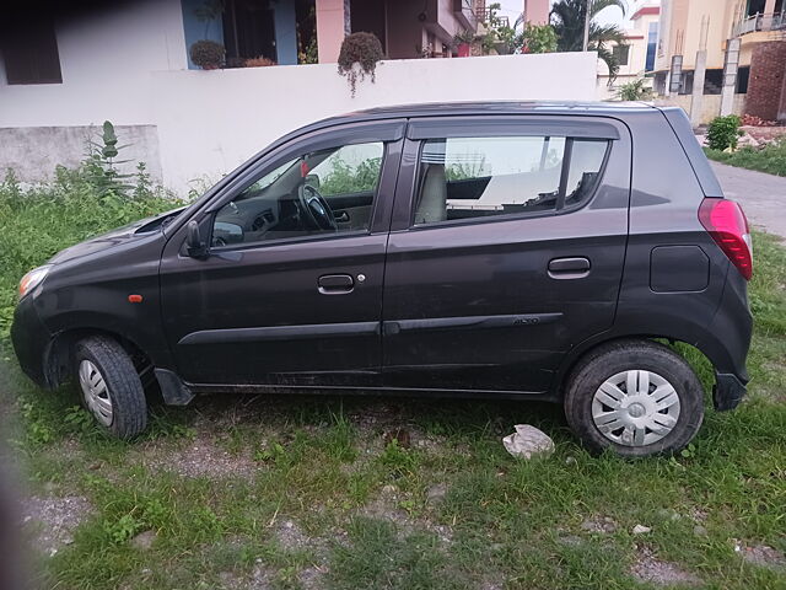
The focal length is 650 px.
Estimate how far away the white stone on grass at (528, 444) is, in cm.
330.9
